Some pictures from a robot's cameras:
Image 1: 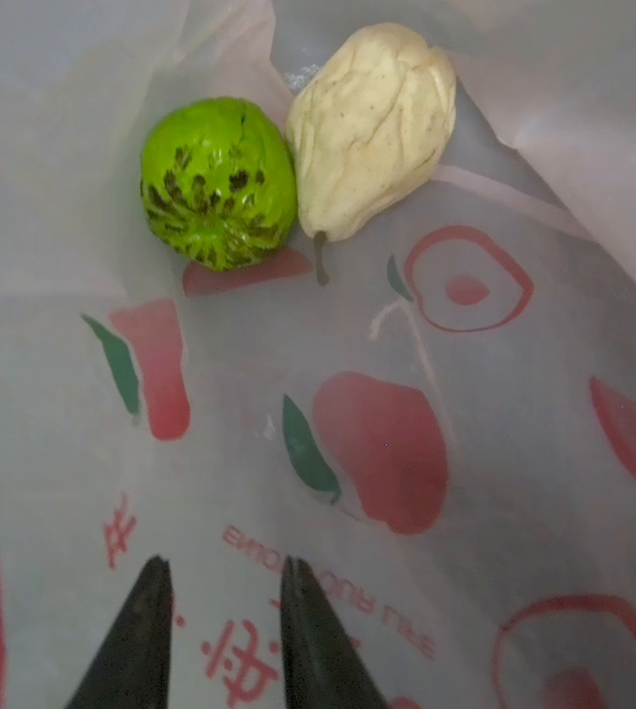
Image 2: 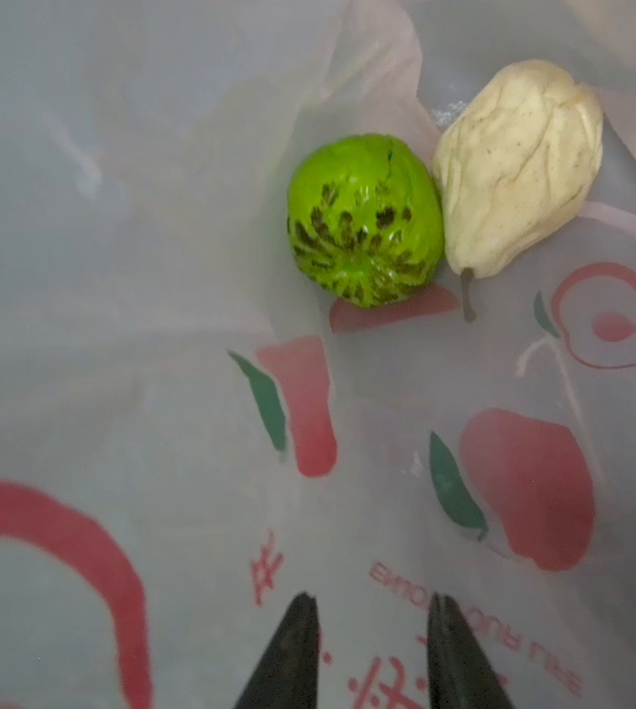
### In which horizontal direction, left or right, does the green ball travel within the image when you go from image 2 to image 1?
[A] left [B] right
[A] left

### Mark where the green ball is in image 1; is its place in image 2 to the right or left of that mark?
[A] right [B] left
[A] right

